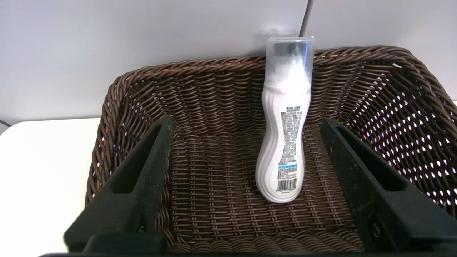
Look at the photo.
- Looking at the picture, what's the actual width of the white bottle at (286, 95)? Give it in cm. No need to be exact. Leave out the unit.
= 3
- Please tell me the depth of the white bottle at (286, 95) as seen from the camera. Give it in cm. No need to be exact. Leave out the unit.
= 19
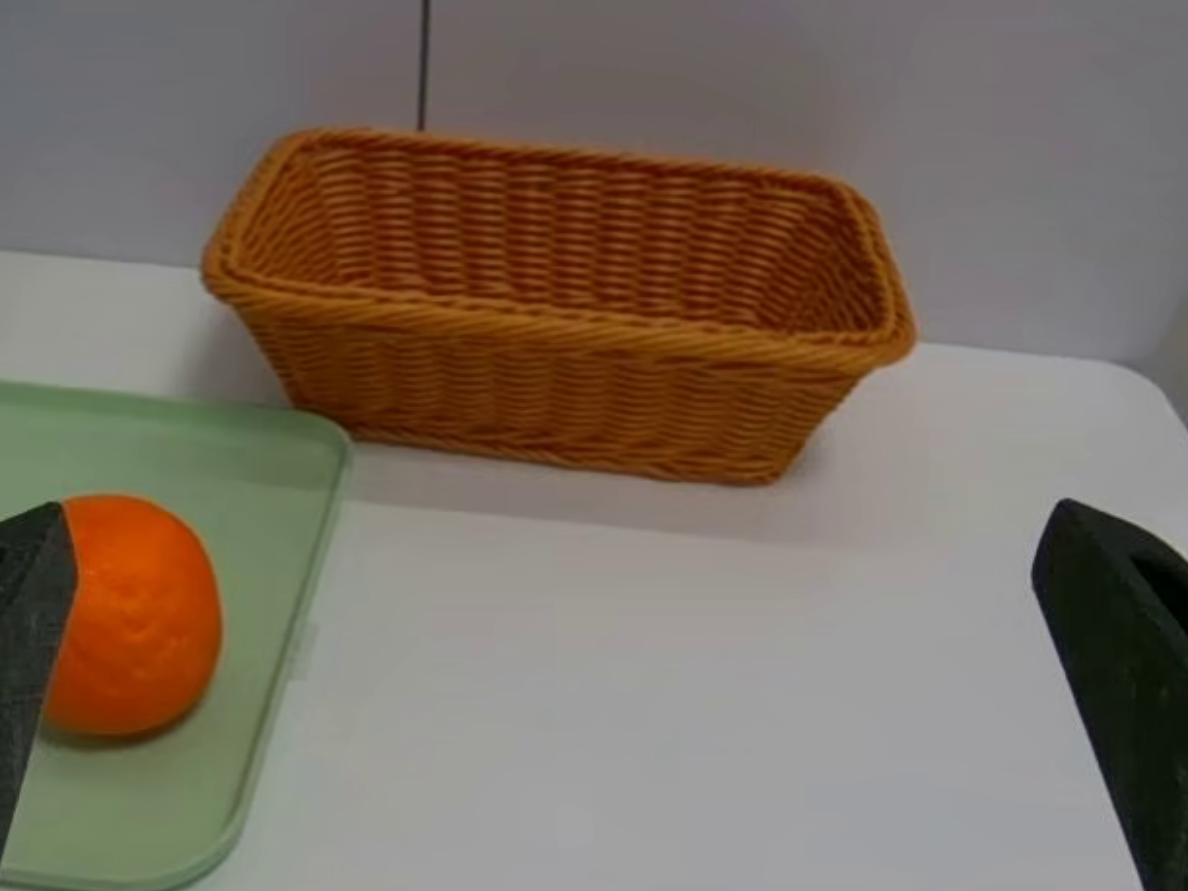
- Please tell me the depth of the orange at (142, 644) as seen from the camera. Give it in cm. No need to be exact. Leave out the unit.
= 38
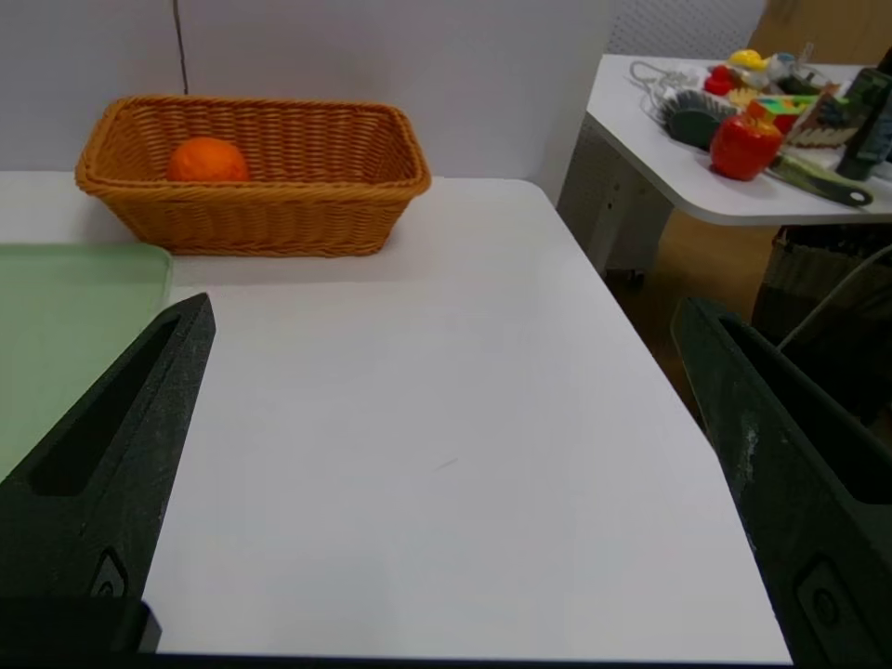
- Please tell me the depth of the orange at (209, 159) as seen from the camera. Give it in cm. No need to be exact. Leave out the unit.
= 52
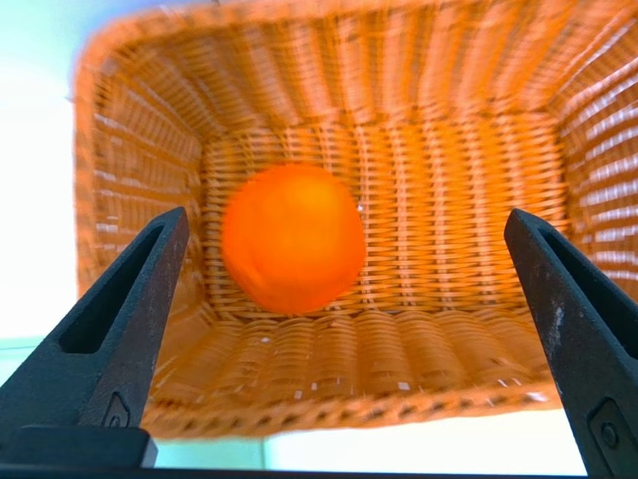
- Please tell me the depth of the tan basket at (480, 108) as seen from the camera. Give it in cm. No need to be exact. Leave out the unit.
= 27
